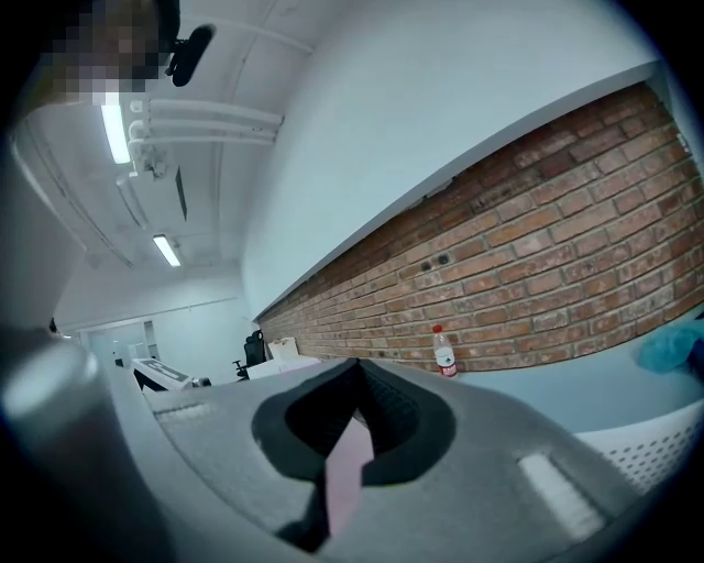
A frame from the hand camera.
Input: What's the depth to the spot at (408,136) (mm)?
Output: 414
Input: If I drew a straight line from the spot at (464,279) to the spot at (311,174), how long would it be (mm)?
Output: 907
Input: Seen from the camera, which is farther off, the spot at (241,224) or the spot at (464,279)?
Output: spot at (241,224)
Input: I want to know how far the spot at (270,299) is from the camera. In mm, please.
Output: 1817
Input: Could you estimate how far the spot at (374,198) is from the camera (mm)?
Output: 556
Input: Of the two, the spot at (311,174) and the spot at (238,354), which one is farther back?
Output: spot at (238,354)
Input: What's the length of the vector from the spot at (374,198) to the spot at (270,299) (mm)?
Output: 1736
Input: Using depth, how far is the spot at (241,224) from the spot at (238,354) (mm)?
Output: 2949
